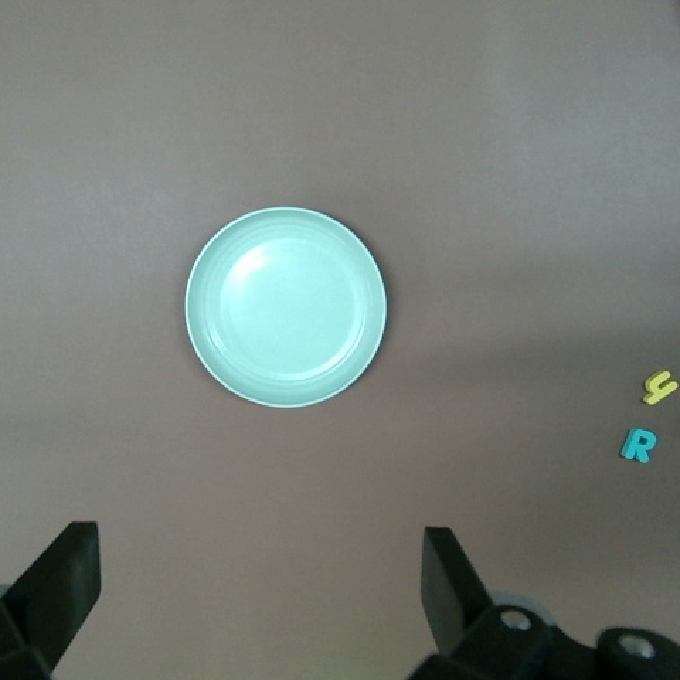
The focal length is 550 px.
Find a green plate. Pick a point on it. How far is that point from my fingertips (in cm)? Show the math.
Where the fingertips would meet: pixel (261, 553), depth: about 16.4 cm
Green plate: pixel (285, 305), depth: about 56.5 cm
Ahead = object depth - fingertip depth = 56.5 - 16.4 = 40.1 cm
Right of the fingertips: about -0.1 cm
Down from the fingertips: about -10.4 cm
Distance = sqrt(ahead^2 + right^2 + down^2) = sqrt(40.1^2 + (-0.1)^2 + (-10.4)^2) = 41.4 cm
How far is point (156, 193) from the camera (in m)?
0.554
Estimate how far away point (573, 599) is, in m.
0.619
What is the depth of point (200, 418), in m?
0.597
